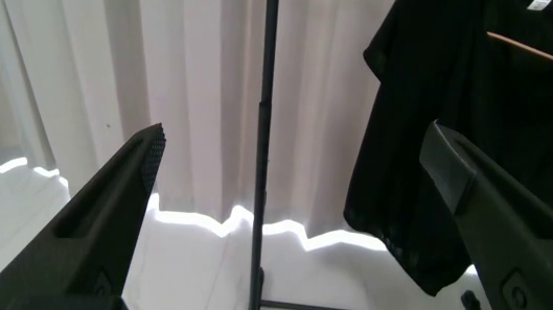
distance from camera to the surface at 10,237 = 122.9 cm
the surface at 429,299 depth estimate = 118.4 cm
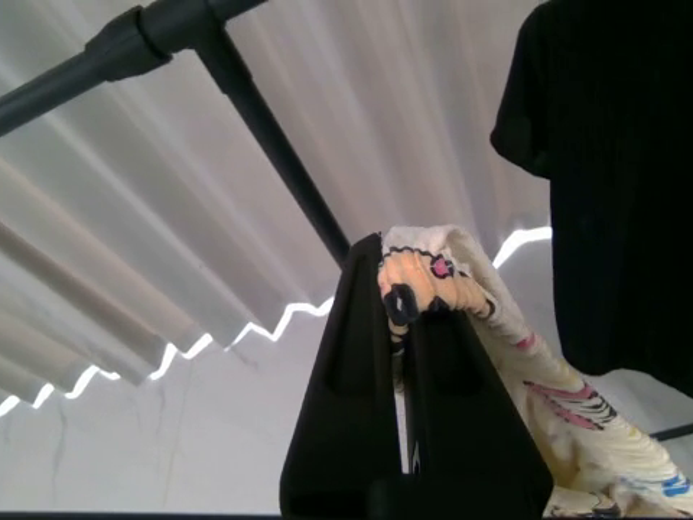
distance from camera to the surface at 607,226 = 56.7 cm
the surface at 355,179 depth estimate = 124.3 cm
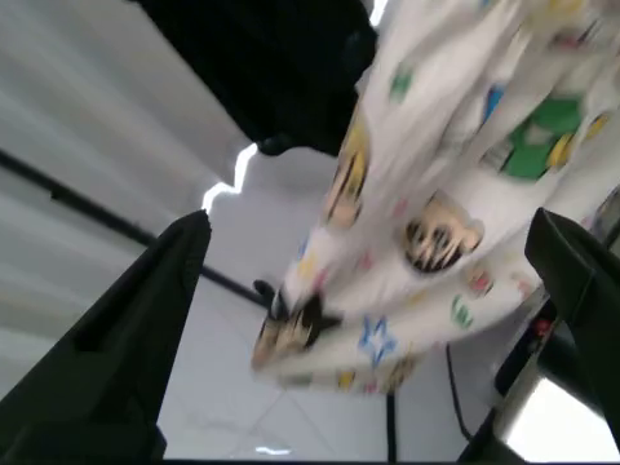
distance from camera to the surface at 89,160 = 133.9 cm
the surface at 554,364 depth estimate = 26.5 cm
